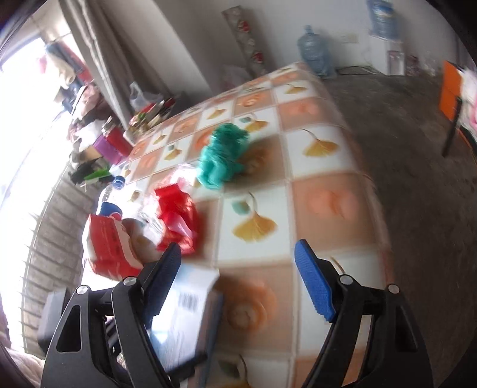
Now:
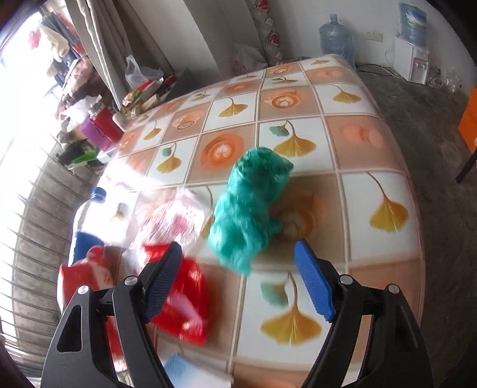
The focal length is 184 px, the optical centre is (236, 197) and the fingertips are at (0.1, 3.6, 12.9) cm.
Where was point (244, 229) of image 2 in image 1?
[214, 159]
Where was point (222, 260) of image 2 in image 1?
[203, 183]
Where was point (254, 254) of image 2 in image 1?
[222, 174]
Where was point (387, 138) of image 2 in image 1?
[324, 107]
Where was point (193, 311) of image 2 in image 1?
[186, 227]
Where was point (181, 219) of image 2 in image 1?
[181, 179]
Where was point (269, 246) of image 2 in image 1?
[234, 176]
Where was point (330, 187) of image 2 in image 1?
[276, 142]
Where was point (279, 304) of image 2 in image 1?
[244, 213]
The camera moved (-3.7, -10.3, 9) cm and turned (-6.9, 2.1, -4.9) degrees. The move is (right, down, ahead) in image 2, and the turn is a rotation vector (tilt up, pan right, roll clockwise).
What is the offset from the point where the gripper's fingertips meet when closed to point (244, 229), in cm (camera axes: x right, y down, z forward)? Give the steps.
Same point in image 1: (214, 159)
Lens distortion: small
With the camera's turn undone = (214, 159) rotated by (6.9, -2.1, 4.9) degrees = (211, 133)
Disparity in y = 133 - 229 = -96 px
Pixels from centre = 133 - 197 = -64 px
Depth = (focal length × move down - pixels from centre × move ahead) / disparity = (184 × (-10.3) - (-64) × 9) / (-96) = (-1895.2 - (-576)) / (-96) = -1319.2 / (-96) = 13.7 cm
Right of the camera = (x - centre x) × depth / focal length = (244 - 236) × 13.7 / 184 = 0.6 cm
Down from the camera = (y - centre y) × depth / focal length = (229 - 197) × 13.7 / 184 = 2.4 cm
Offset = (right, down, depth) - fingertips = (0.6, 2.4, 13.7) - (0.1, 3.6, 12.9) = (0.5, -1.2, 0.8) cm
Between the fingers? maybe
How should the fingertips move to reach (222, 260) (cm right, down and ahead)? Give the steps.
Same point in image 1: (203, 183)
Lens distortion: small
With the camera's turn undone = (203, 183) rotated by (6.9, -2.1, 4.9) degrees = (198, 157)
Disparity in y = 157 - 260 = -103 px
Pixels from centre = 157 - 197 = -40 px
Depth = (focal length × move down - pixels from centre × move ahead) / disparity = (184 × (-10.3) - (-40) × 9) / (-103) = (-1895.2 - (-360)) / (-103) = -1535.2 / (-103) = 14.9 cm
Right of the camera ≈ -1.2 cm
Down from the camera ≈ 5.3 cm
Offset = (right, down, depth) - fingertips = (-1.2, 5.3, 14.9) - (0.1, 3.6, 12.9) = (-1.3, 1.7, 2.0) cm
Between the fingers? no
